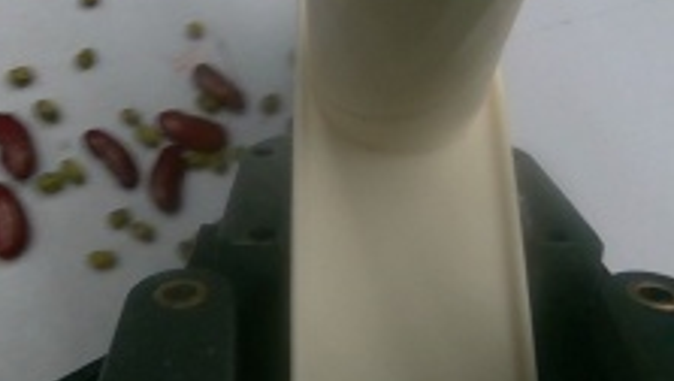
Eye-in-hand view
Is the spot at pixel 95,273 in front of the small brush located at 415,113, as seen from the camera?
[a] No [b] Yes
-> a
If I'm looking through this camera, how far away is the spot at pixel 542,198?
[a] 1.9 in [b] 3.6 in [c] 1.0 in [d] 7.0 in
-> b
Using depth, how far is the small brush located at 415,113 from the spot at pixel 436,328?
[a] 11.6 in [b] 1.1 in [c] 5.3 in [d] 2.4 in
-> b
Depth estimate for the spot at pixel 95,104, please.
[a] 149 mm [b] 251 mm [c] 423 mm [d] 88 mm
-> a
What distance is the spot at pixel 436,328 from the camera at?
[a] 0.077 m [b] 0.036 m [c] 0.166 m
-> a
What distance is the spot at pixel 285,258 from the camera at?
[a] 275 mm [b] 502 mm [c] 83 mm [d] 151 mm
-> c
